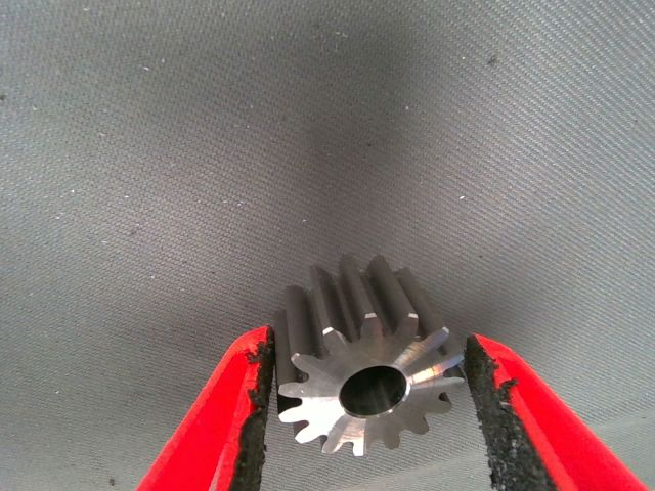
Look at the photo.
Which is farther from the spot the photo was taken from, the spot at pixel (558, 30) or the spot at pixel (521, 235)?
spot at pixel (521, 235)
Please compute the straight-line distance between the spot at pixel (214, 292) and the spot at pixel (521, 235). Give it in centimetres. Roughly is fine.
8
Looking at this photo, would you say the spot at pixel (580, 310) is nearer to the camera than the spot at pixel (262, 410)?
no
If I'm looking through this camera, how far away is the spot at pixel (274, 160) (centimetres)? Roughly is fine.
8
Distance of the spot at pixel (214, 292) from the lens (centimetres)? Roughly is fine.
10
